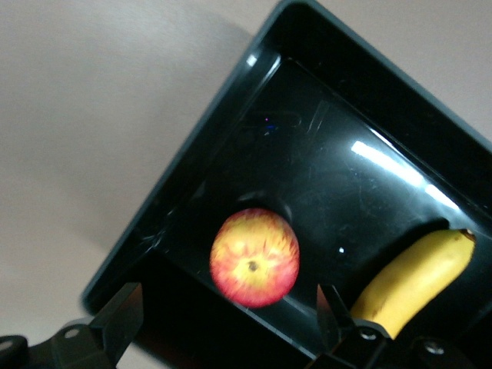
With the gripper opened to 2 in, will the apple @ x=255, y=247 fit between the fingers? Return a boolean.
False
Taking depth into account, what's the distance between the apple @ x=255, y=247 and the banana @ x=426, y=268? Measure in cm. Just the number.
14.6
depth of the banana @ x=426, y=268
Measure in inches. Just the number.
9.6
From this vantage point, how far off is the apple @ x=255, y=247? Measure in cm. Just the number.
22.0
